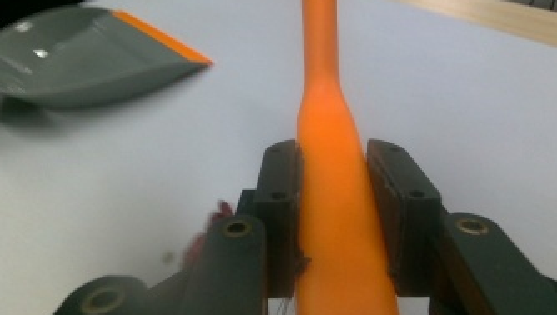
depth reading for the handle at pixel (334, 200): 90 millimetres
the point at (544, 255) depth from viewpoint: 160 millimetres
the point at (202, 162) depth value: 235 millimetres
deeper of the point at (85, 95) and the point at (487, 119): the point at (85, 95)
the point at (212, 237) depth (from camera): 70 millimetres
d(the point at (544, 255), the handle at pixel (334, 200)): 134 millimetres
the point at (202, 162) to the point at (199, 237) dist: 56 millimetres
